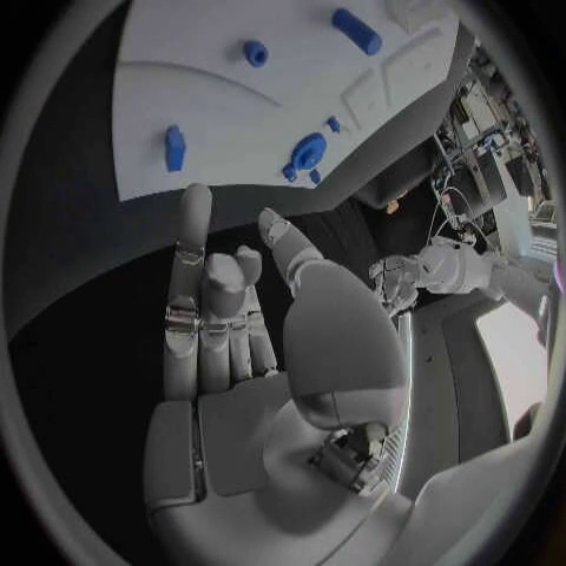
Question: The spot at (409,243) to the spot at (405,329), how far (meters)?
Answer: 1.160 m

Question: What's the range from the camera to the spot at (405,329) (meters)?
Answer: 2.168 m

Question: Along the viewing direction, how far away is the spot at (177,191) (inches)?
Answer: 6.3 in

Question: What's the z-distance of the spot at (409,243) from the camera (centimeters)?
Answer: 205.2 cm

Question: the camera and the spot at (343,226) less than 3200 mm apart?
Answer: Yes

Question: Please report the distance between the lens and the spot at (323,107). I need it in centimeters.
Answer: 14.7 cm

